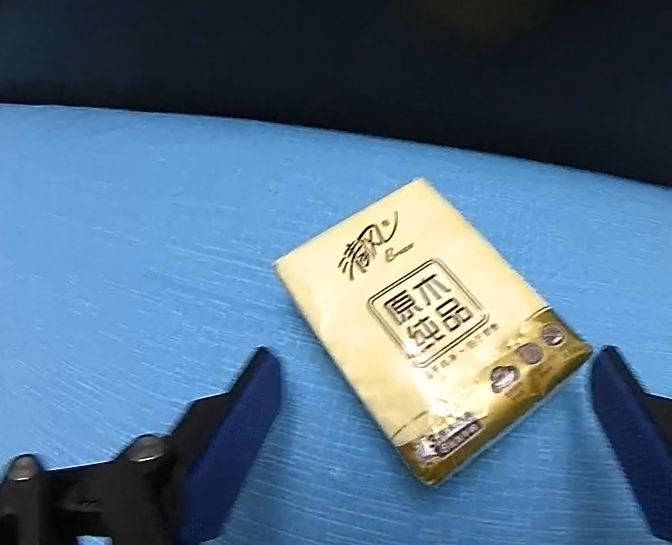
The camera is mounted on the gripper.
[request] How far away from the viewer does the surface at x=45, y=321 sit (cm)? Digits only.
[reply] 16.1
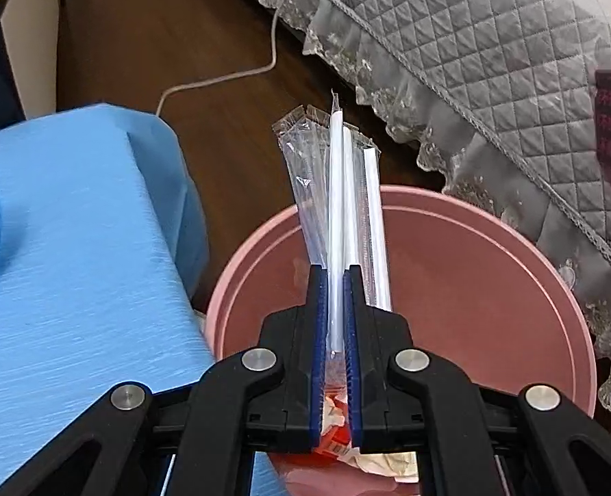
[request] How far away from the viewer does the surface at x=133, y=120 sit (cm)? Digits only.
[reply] 30.5
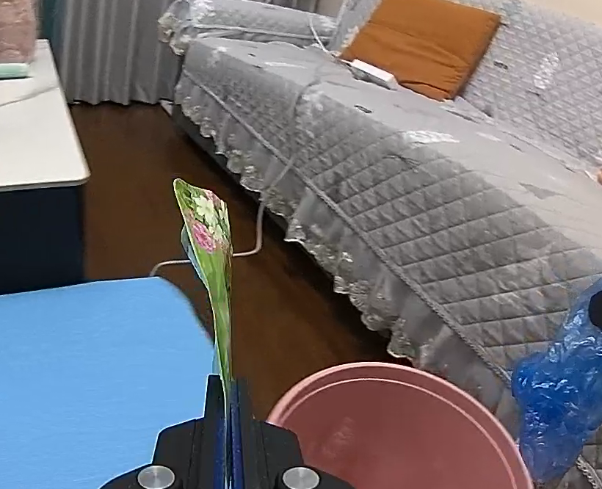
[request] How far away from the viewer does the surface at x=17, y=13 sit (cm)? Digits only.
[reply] 63.3
